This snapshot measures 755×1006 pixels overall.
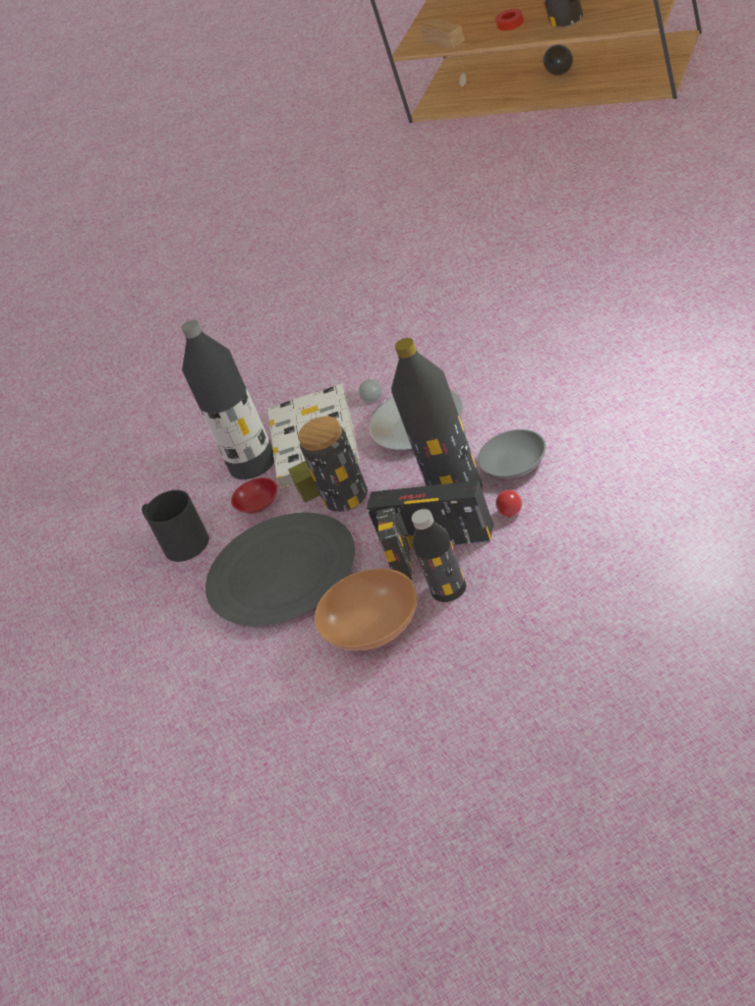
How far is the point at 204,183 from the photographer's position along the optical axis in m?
3.778

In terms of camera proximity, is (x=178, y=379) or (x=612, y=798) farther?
(x=178, y=379)

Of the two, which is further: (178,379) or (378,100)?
(378,100)

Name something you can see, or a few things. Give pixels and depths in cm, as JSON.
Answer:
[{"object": "ball", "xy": [370, 391], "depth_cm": 293.9}, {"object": "plate", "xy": [279, 568], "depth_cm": 270.3}]

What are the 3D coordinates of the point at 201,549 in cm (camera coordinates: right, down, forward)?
(-29.9, 7.9, 279.6)

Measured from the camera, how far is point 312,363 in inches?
122.67

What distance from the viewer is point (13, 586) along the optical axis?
288.1cm

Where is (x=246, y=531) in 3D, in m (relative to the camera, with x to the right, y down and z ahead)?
(-0.221, 0.049, 2.781)

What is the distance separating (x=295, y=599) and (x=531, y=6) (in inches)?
64.08

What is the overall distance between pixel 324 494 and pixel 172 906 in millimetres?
773

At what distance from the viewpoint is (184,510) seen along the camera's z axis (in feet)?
9.011

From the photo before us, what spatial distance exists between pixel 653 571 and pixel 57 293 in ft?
5.545

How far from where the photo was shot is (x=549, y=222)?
323.6cm

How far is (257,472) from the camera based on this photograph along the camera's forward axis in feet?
9.521

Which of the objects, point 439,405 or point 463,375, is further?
point 463,375

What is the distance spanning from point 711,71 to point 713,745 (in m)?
1.805

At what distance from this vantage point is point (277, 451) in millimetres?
2905

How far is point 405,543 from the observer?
2.619 meters
